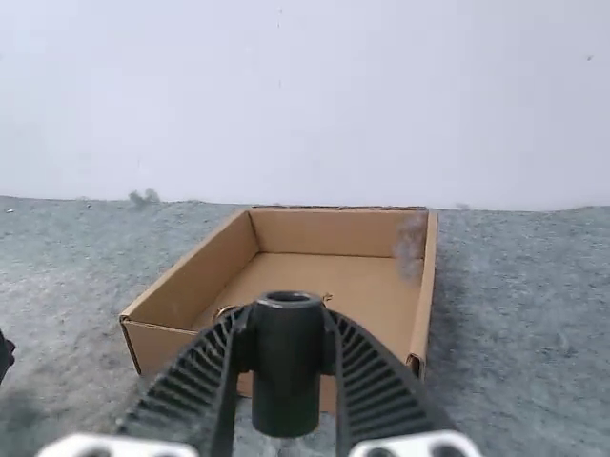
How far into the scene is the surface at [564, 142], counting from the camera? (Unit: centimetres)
36.4
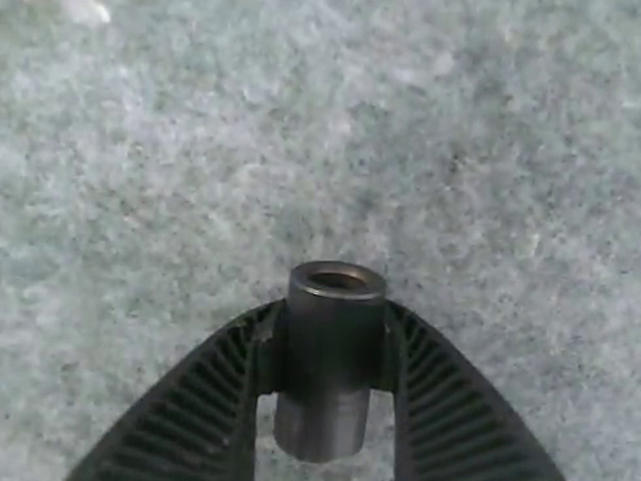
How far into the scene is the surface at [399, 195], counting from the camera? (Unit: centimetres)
12.0
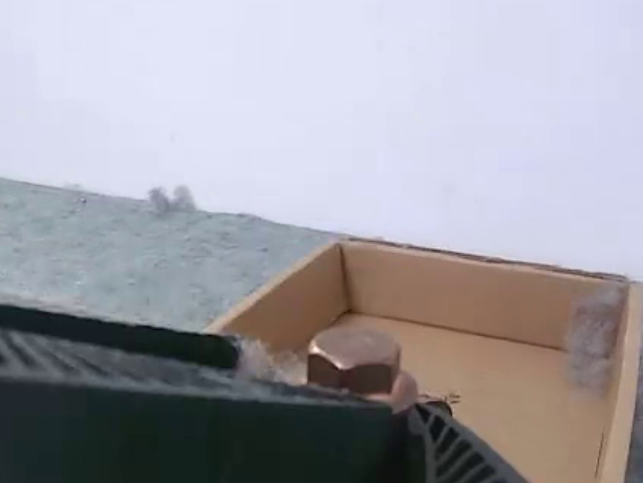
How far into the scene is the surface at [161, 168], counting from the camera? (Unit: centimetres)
54.0
